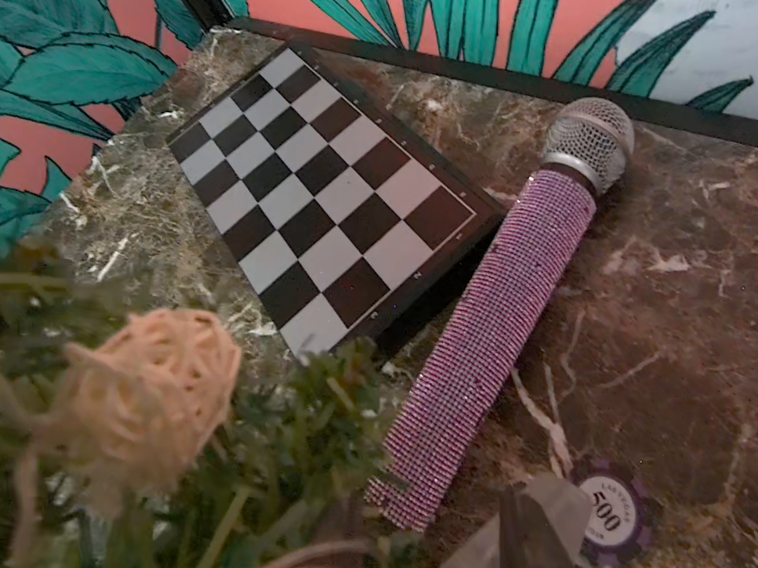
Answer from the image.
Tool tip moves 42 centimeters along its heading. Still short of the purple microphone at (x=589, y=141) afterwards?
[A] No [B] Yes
[A] No
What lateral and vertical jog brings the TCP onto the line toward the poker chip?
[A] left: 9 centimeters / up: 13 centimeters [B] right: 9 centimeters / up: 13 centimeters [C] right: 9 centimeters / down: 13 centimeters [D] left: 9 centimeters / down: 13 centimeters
[C] right: 9 centimeters / down: 13 centimeters
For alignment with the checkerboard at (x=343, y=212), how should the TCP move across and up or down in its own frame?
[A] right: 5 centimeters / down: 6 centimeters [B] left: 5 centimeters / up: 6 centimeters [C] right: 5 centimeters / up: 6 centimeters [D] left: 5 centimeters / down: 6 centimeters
[D] left: 5 centimeters / down: 6 centimeters
